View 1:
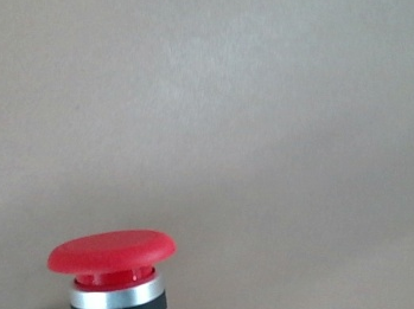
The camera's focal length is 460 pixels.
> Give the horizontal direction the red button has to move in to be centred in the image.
Right.
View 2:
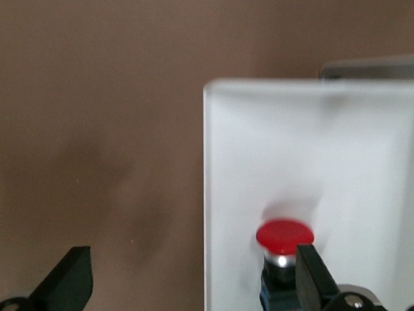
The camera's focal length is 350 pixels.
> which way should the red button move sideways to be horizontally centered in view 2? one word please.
Left.
